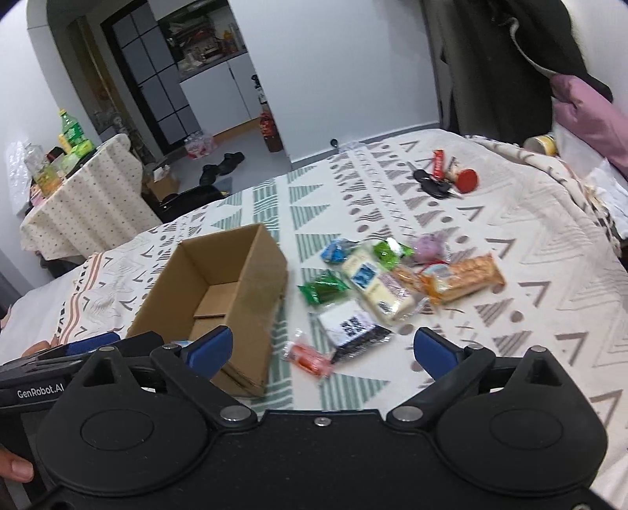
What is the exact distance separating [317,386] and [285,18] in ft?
4.903

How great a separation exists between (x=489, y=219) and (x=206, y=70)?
2658 millimetres

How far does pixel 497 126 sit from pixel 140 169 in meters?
1.189

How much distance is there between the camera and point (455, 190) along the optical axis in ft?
1.471

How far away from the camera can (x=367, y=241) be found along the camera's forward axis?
16.78 inches

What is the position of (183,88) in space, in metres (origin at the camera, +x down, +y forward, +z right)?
(-1.547, 2.129, -1.256)

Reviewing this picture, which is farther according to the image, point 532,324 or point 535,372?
point 532,324

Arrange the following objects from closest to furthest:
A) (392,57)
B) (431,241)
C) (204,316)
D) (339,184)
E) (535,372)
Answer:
(535,372) → (431,241) → (204,316) → (339,184) → (392,57)

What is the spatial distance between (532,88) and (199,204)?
4.191 feet

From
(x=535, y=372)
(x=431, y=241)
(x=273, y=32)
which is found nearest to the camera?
(x=535, y=372)

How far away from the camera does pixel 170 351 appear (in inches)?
3.26

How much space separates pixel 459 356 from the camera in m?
0.090

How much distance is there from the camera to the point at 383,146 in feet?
2.001

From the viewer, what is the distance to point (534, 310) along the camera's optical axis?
263mm

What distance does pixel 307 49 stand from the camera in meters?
1.175

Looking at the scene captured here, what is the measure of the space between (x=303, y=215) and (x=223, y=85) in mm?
2394

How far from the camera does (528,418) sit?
4.5 centimetres

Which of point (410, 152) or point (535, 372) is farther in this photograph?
point (410, 152)

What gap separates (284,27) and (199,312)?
136.1 cm

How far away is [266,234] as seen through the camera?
373mm

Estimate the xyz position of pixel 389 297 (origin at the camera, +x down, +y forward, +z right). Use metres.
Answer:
(0.045, 0.320, 0.076)

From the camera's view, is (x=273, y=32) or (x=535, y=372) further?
(x=273, y=32)

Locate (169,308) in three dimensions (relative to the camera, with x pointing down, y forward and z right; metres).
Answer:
(0.070, 0.368, -0.213)
